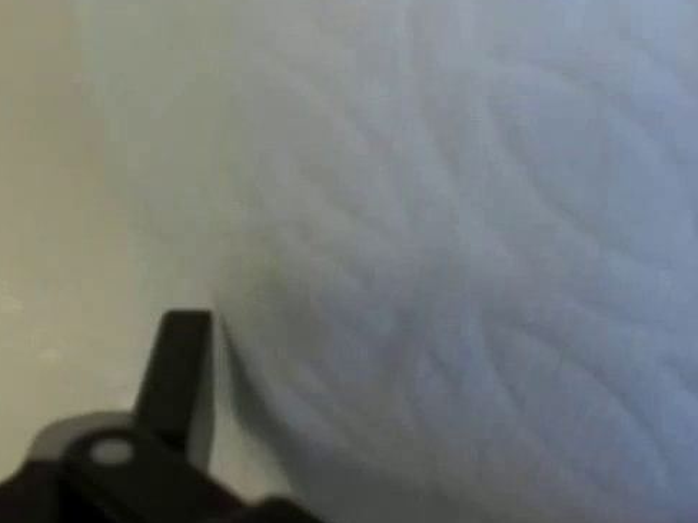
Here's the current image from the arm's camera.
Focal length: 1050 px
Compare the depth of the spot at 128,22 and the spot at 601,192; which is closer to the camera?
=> the spot at 601,192
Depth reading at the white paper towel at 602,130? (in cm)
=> around 13.9 centimetres
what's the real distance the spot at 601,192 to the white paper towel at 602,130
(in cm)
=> around 0.9 centimetres
